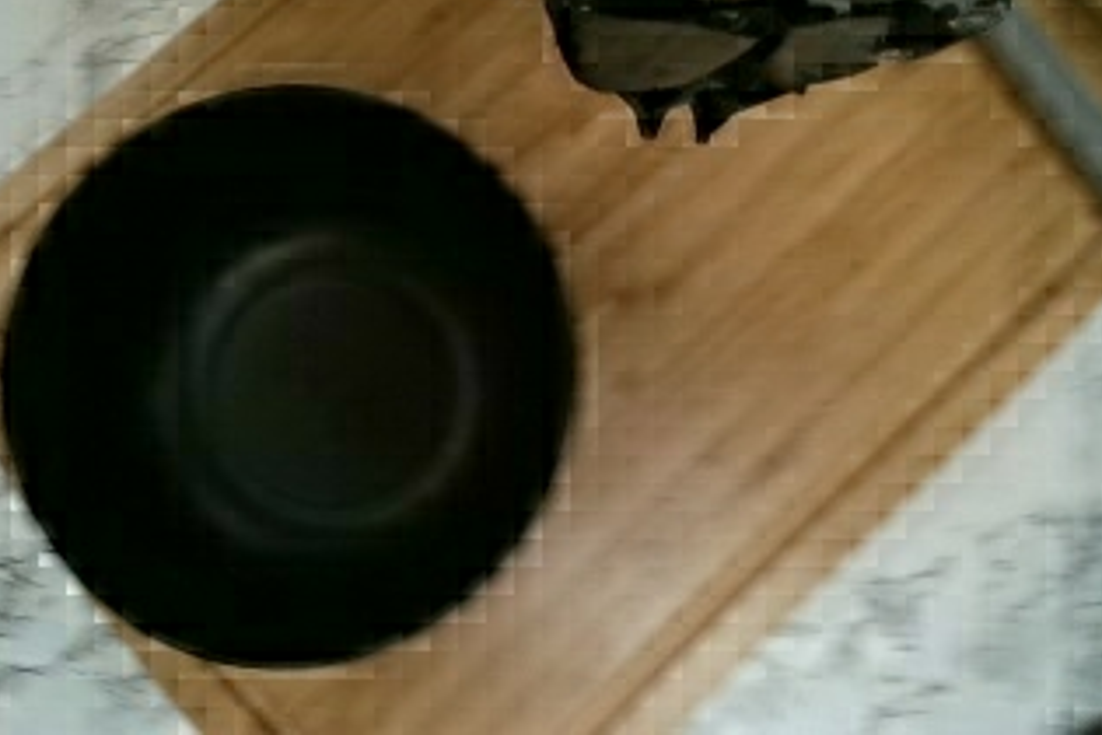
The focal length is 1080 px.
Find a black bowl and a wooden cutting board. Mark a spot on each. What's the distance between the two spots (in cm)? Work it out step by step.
Black bowl: pixel (288, 372), depth ≈ 37.6 cm
Wooden cutting board: pixel (834, 271), depth ≈ 37.4 cm
Offset in the image plane ≈ 19.2 cm
Depth offset = 37.6 - 37.4 = 0.2 cm
Straight-line distance = √(offset in the image plane² + depth offset²) = √(19.2² + 0.2²) = 19.2 cm
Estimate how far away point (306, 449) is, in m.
0.369
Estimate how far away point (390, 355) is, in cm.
37.6
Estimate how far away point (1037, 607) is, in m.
0.361
